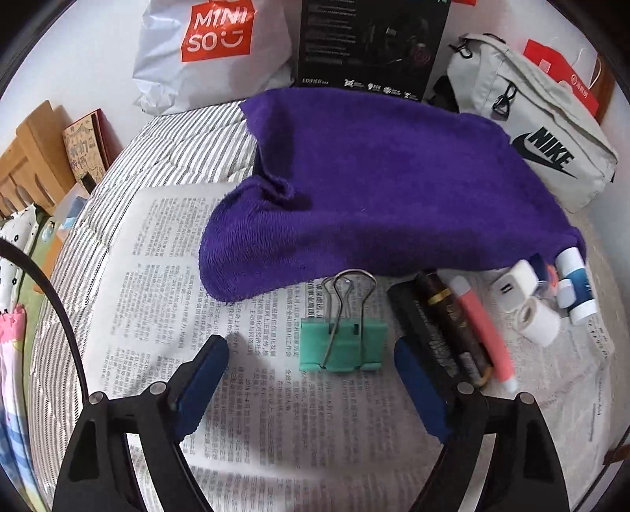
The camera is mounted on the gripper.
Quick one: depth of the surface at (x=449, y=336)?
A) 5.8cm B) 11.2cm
B)

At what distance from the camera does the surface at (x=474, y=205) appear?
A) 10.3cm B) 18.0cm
B)

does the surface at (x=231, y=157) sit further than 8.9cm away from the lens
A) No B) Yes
B)

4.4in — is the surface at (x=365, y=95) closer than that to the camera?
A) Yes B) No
B)

